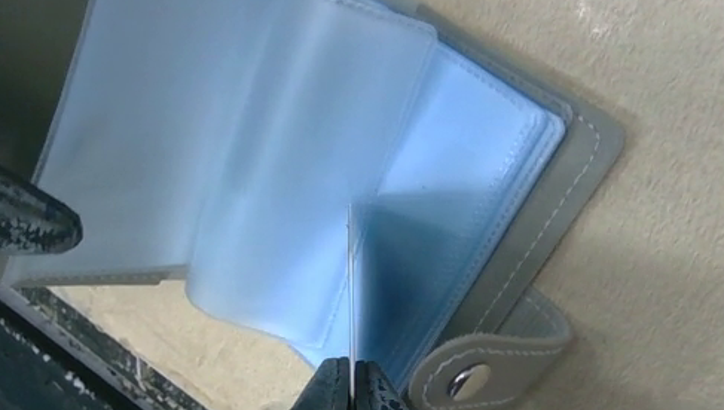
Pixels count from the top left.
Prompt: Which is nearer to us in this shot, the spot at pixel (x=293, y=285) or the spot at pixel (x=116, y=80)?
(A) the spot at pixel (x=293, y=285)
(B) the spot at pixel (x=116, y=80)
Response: (B) the spot at pixel (x=116, y=80)

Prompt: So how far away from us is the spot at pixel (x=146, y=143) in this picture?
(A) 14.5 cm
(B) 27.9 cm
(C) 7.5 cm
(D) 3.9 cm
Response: (A) 14.5 cm

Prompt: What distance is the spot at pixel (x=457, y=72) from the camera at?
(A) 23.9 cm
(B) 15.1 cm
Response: (B) 15.1 cm

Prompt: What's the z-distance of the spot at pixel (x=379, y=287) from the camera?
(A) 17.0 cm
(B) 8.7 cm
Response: (A) 17.0 cm

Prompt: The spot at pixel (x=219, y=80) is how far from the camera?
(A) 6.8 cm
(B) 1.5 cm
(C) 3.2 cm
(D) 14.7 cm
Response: (D) 14.7 cm

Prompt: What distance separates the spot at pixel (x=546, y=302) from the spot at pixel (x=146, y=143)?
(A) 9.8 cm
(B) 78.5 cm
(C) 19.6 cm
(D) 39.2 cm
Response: (A) 9.8 cm

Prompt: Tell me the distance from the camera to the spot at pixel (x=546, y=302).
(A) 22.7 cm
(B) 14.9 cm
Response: (B) 14.9 cm

